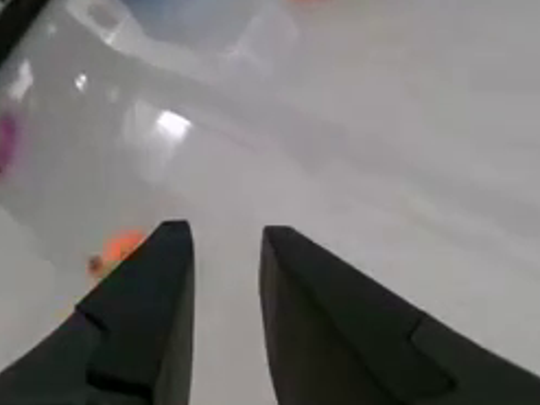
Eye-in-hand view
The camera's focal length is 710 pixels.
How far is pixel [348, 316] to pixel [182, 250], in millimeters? 26 millimeters.
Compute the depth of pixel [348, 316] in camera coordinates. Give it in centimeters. 7.7 centimeters.
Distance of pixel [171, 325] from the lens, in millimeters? 73 millimeters.
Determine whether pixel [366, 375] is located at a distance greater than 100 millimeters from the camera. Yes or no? No.
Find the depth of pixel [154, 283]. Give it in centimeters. 8.2 centimeters.
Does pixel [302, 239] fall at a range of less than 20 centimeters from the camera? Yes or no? Yes.
